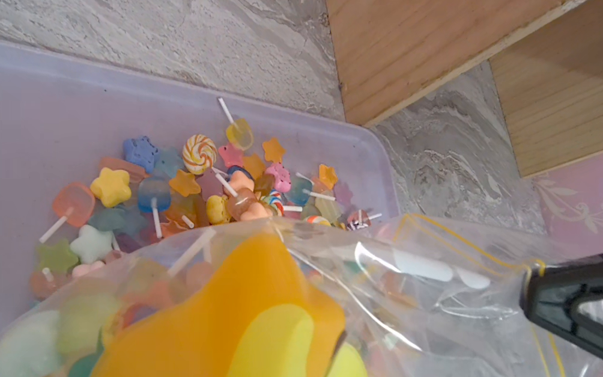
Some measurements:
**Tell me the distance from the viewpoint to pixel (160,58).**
0.30 meters

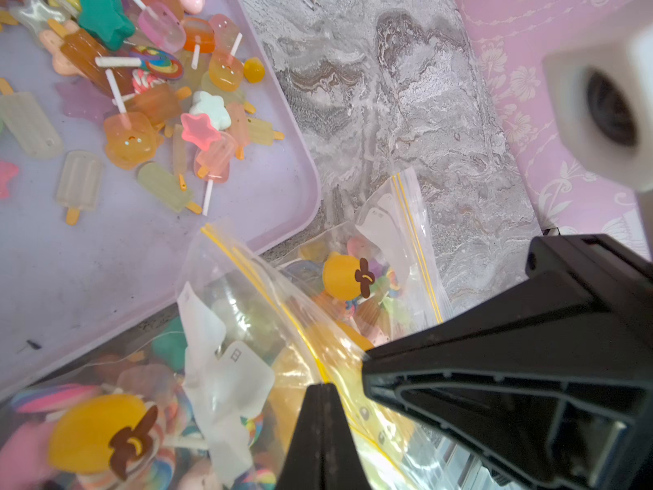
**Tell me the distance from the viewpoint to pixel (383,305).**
0.22 meters

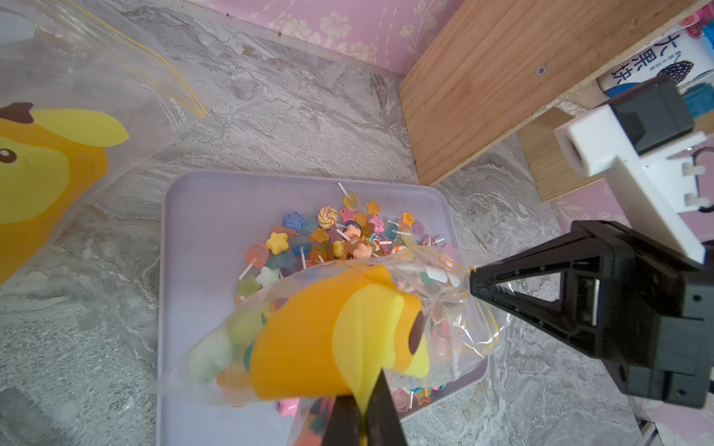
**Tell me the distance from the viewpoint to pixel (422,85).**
0.44 meters

